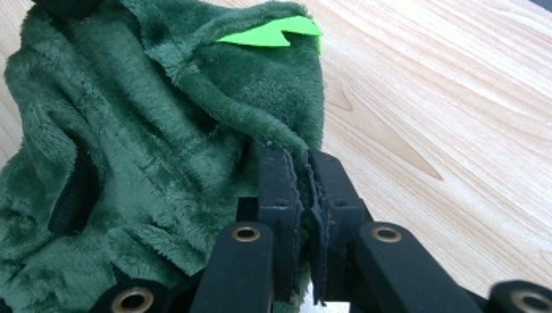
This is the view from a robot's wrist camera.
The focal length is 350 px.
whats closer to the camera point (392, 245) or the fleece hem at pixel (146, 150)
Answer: point (392, 245)
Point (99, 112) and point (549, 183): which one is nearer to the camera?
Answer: point (99, 112)
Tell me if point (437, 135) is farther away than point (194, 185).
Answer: Yep
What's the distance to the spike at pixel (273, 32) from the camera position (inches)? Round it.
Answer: 4
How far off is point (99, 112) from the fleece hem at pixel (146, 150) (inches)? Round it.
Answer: 1
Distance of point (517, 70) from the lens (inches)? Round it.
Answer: 10
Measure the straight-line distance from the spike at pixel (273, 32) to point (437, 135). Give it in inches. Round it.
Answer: 6
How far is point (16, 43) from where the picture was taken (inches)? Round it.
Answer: 10
